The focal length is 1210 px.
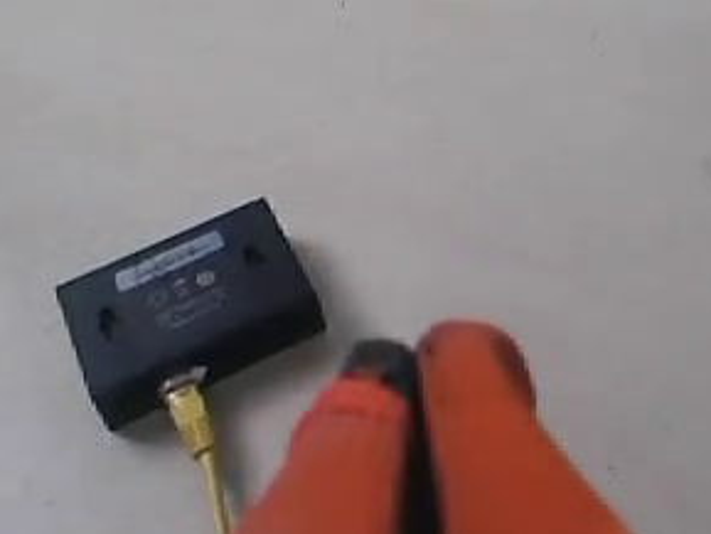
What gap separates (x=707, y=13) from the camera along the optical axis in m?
0.515

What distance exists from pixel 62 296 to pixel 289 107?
133mm

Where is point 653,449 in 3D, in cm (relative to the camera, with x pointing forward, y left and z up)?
(40.1, -9.7, -5.8)

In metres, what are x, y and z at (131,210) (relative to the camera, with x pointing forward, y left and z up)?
(0.499, 0.091, 0.023)

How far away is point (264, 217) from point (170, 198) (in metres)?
0.064

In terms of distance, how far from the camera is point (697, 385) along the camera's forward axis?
1.352 feet

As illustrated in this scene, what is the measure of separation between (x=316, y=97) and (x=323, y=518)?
0.445 metres

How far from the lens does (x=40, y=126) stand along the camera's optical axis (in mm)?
537

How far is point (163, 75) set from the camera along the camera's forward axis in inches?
21.47

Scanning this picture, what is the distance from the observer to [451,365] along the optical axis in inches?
4.35

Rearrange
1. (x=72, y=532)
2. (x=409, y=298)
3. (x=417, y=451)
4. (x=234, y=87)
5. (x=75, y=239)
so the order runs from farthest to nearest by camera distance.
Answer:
(x=234, y=87), (x=75, y=239), (x=409, y=298), (x=72, y=532), (x=417, y=451)

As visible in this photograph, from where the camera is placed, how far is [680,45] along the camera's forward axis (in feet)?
1.659

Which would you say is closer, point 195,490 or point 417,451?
point 417,451

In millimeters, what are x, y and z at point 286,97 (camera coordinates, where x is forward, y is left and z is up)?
(525, 30, 74)

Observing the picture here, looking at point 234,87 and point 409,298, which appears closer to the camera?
point 409,298

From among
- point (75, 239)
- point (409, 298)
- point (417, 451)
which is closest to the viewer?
point (417, 451)

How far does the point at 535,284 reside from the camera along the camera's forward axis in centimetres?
44.7

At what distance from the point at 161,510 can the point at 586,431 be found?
5.60 inches

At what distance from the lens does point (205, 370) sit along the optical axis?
0.427 metres

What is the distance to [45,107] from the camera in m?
0.544

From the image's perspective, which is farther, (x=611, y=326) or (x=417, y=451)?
(x=611, y=326)

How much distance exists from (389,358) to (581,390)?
0.315m

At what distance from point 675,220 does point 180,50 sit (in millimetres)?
239
